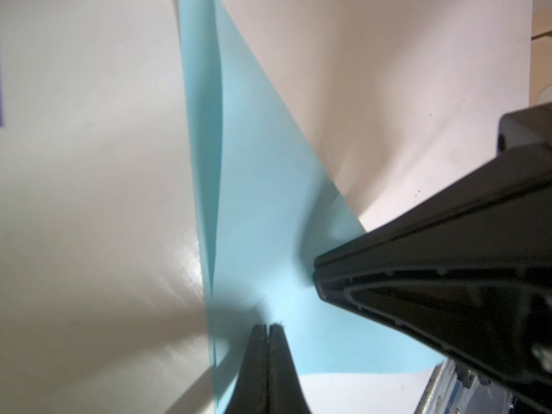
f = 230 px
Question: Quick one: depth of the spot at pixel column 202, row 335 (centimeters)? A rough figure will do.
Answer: approx. 8 cm

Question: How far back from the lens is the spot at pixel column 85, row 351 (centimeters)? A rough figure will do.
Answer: approx. 6 cm

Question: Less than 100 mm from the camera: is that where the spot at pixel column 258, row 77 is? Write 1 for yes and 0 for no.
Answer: 1

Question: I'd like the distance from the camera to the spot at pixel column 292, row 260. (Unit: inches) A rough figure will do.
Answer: approx. 4 in

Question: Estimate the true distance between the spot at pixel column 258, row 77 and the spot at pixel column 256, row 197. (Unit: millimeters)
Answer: approx. 41 mm

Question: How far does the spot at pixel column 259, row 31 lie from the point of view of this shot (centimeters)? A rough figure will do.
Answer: approx. 8 cm

